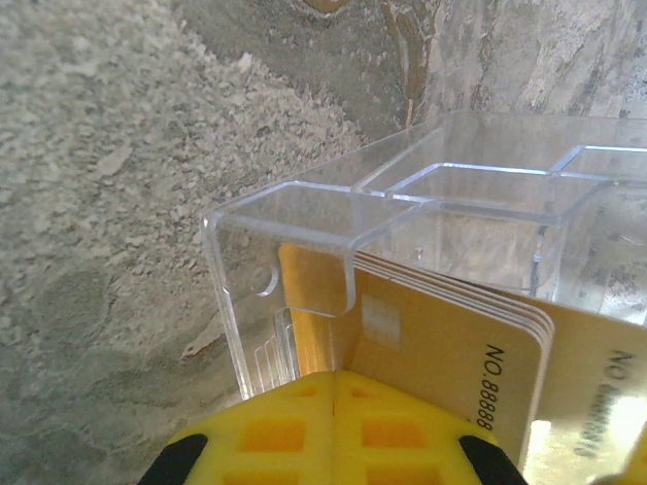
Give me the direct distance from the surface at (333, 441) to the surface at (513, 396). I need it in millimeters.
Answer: 29 millimetres
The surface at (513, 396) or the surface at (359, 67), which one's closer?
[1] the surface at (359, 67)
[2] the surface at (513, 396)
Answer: [2]
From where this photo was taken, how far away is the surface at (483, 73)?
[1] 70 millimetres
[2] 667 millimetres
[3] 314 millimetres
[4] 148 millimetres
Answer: [4]
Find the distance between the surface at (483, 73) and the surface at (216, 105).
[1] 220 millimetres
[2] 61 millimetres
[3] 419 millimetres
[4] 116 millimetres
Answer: [4]
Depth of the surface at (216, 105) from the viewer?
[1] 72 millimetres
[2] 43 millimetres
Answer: [1]
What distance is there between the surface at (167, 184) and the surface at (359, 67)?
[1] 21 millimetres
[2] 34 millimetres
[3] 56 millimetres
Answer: [3]
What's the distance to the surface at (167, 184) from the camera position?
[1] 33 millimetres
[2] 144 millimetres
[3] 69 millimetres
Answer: [3]
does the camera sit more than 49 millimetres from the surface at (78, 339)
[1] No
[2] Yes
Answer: [2]
